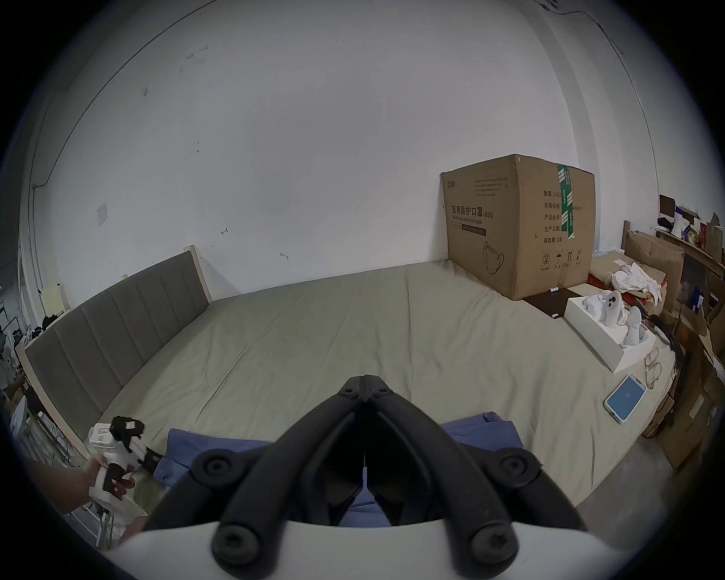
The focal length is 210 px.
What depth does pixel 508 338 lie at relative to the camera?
47.1 centimetres

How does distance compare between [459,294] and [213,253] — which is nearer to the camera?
[459,294]

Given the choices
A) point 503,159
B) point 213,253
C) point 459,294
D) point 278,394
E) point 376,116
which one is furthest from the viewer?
point 213,253

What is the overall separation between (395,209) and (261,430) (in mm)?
1096

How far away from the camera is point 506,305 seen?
618 mm

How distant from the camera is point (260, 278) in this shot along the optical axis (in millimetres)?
1174

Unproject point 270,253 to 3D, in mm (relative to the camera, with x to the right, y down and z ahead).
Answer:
(-518, -209, 1124)

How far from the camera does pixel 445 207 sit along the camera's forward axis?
1.09 m

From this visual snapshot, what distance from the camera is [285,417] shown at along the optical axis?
36.3 centimetres

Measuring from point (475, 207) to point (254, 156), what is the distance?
1130 mm

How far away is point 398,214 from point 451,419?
1009 millimetres

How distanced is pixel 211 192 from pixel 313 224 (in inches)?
26.20

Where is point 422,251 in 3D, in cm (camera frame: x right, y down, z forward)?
(34.4, -22.2, 117.8)

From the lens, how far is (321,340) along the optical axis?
2.003ft

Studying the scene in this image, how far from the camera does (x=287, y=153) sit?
93.1cm

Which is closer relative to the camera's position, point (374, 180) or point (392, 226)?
point (374, 180)

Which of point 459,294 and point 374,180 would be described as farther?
point 374,180

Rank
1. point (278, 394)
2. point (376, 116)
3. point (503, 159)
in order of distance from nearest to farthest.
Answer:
1. point (278, 394)
2. point (503, 159)
3. point (376, 116)

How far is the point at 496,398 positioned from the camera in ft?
1.07

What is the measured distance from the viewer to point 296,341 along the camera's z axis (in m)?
0.62

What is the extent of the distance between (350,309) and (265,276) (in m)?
0.68

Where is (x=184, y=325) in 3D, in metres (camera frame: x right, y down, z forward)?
(-0.943, 0.188, 0.873)

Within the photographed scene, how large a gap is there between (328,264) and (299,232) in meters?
0.24
